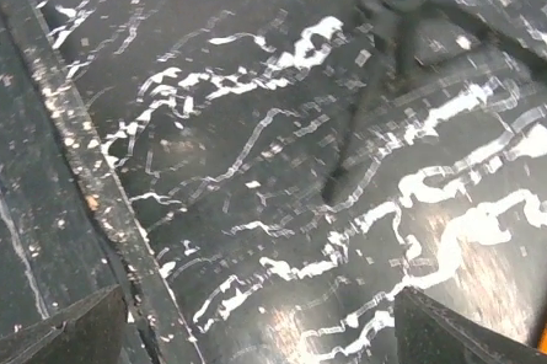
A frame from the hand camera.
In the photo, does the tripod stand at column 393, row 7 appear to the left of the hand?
no
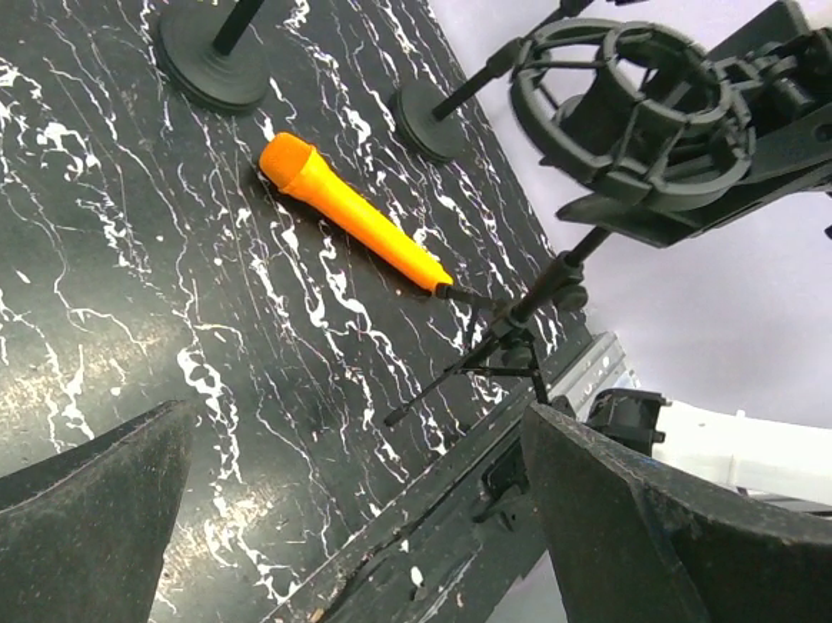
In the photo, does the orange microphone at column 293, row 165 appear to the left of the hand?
yes
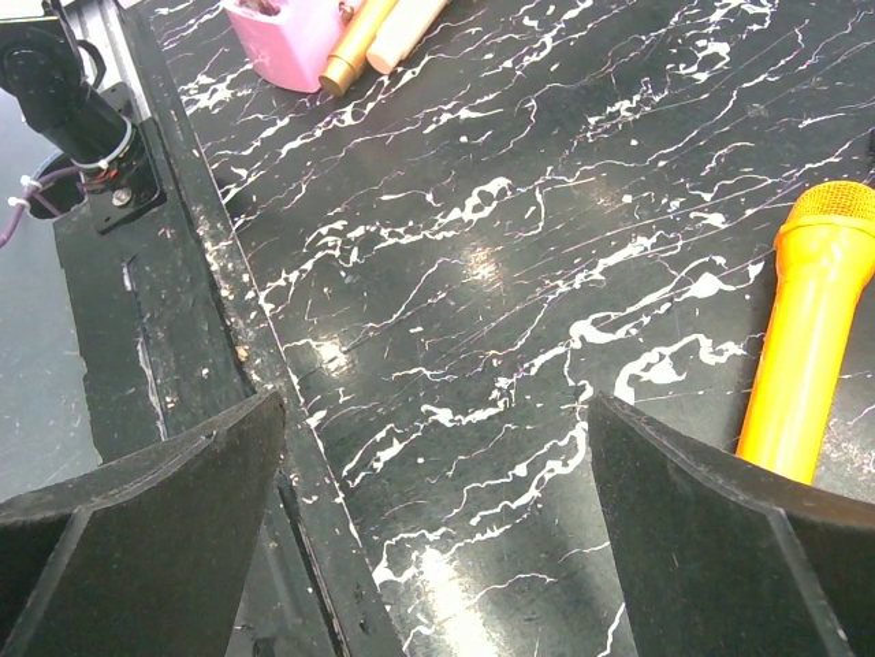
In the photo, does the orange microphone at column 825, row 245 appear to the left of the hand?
no
